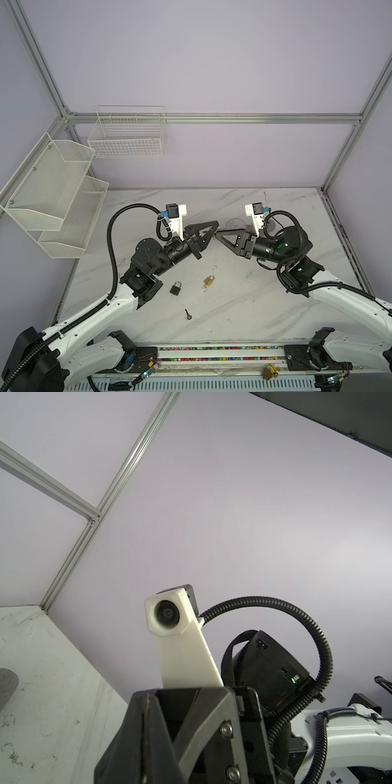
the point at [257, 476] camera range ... 711 mm
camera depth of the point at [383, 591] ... 681 mm
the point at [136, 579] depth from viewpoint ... 743 mm
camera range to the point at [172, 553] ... 733 mm
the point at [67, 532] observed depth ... 668 mm
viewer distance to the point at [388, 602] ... 680 mm
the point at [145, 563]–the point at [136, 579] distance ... 60 mm
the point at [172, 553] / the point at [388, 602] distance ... 570 mm
